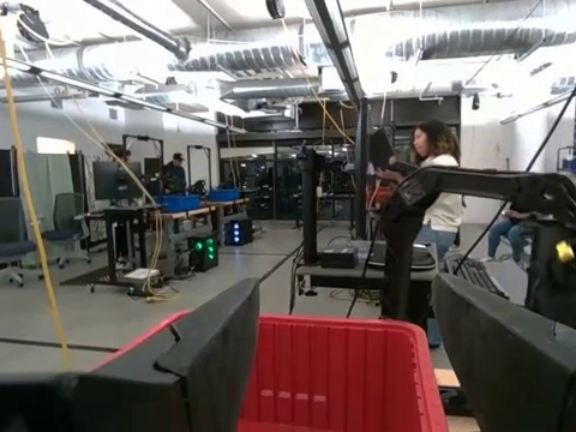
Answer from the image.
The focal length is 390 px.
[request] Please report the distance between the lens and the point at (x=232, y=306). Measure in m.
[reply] Approx. 0.08 metres.
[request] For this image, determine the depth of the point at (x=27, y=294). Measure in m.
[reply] Approx. 4.33 metres.
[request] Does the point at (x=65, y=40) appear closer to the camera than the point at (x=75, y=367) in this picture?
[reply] No.
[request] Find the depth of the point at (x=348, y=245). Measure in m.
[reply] Approx. 1.34 metres.
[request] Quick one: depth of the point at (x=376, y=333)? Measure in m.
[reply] Approx. 0.64 metres.
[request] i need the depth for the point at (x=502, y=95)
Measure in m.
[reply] Approx. 5.23 metres.
